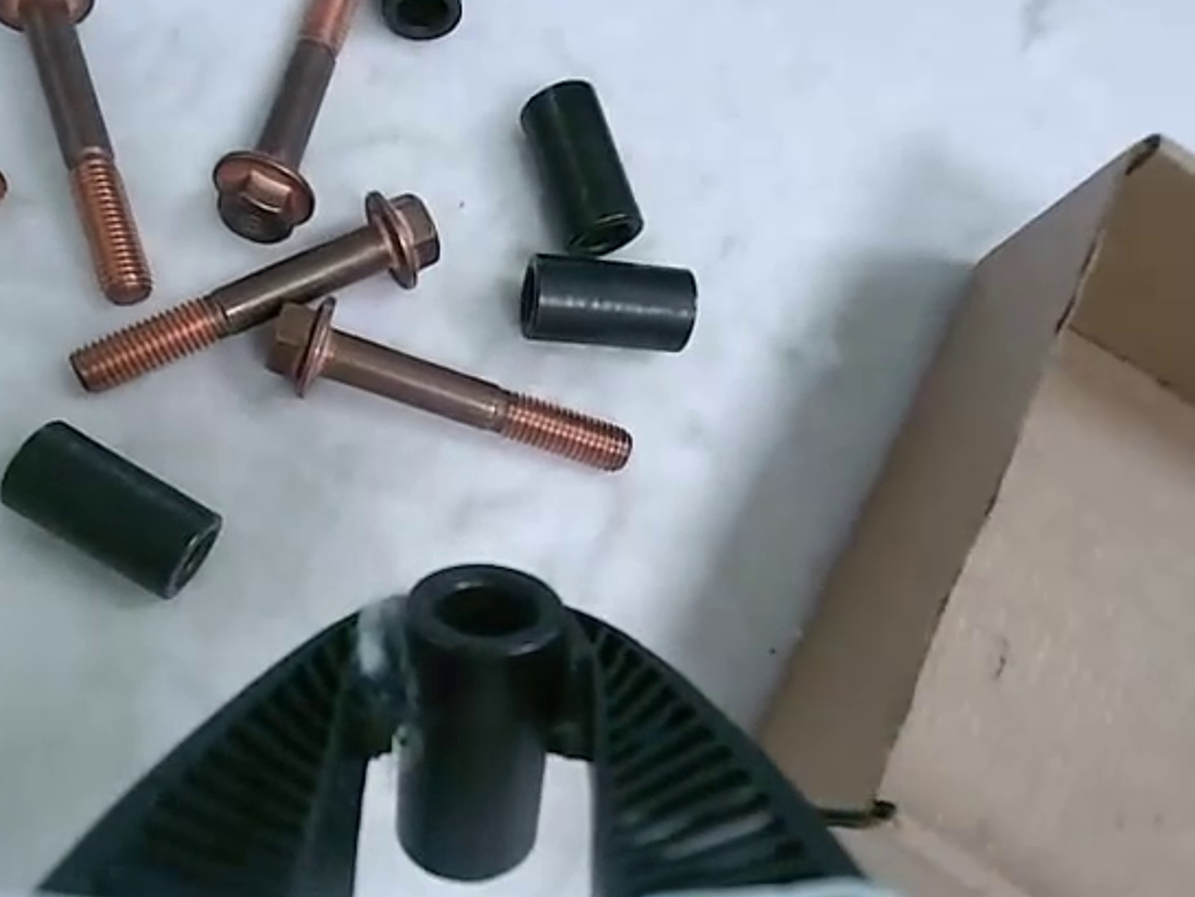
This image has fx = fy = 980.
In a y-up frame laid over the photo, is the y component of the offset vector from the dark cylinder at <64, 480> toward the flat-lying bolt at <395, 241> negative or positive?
positive
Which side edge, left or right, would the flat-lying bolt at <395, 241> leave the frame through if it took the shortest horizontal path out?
left
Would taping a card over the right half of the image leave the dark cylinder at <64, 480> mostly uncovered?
yes
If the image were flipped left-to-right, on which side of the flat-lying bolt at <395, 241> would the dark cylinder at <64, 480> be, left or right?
right
